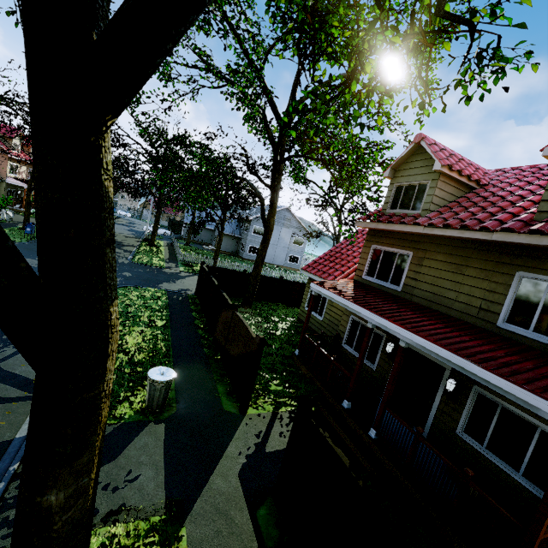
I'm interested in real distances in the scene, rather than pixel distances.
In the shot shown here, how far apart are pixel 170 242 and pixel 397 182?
37661mm

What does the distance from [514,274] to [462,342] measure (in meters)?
2.23

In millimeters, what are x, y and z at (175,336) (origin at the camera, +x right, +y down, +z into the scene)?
(-4034, 2589, 11273)

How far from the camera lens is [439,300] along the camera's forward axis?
26.8 ft

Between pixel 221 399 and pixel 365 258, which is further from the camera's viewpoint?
pixel 365 258

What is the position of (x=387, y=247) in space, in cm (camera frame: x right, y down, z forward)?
(427, -98, 1032)

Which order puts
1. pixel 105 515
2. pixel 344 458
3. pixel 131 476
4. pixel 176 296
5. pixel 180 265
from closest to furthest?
pixel 344 458 < pixel 105 515 < pixel 131 476 < pixel 176 296 < pixel 180 265

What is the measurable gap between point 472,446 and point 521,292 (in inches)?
156

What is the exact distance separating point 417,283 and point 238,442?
706 centimetres

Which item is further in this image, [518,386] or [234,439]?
[234,439]

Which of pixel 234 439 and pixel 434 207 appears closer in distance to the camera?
pixel 234 439

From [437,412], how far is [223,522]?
6.21 meters

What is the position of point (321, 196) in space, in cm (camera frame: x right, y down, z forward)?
(581, -947, 3350)

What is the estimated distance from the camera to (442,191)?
29.7 ft

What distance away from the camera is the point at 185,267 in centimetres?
2633

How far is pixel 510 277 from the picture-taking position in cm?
667

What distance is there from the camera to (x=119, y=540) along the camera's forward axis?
13.5 feet

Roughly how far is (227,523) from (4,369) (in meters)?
6.96

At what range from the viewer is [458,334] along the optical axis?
655 centimetres

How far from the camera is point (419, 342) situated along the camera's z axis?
6.34 metres

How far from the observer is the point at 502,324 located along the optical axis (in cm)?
666

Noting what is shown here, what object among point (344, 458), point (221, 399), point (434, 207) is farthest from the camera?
point (434, 207)

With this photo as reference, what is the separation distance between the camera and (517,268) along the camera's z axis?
6.57 metres
